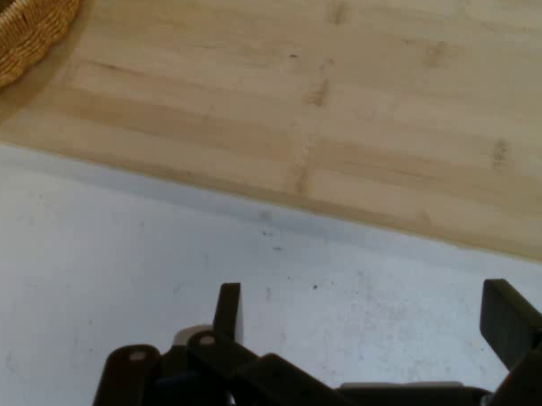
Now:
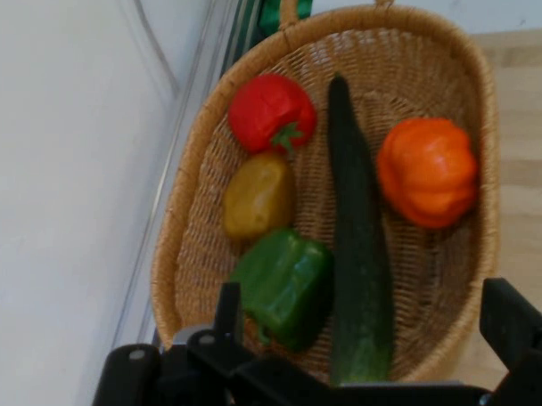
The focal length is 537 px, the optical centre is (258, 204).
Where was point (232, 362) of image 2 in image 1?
on the gripper
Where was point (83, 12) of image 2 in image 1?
out of view
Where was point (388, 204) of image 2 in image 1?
out of view
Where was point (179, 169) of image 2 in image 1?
out of view
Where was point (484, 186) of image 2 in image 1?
out of view
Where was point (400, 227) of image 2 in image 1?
out of view
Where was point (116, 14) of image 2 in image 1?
out of view
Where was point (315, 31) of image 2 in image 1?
out of view
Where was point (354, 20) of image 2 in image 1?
out of view
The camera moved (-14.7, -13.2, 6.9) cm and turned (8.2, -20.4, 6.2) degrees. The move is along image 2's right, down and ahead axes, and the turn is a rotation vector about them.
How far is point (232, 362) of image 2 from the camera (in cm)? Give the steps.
Match in image 1: it moves with the camera, so can't triangulate
Depth ≈ 11.8 cm
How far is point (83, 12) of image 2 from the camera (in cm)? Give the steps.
Match in image 1: out of view, so can't triangulate
Depth ≈ 54.0 cm
